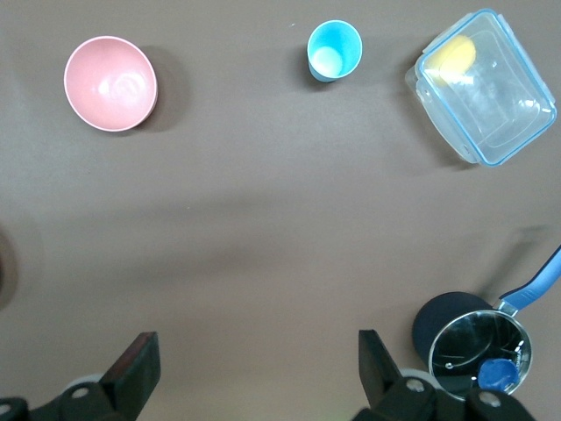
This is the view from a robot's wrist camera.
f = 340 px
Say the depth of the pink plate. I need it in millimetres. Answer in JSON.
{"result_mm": 536}
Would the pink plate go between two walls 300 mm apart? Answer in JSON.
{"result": true}
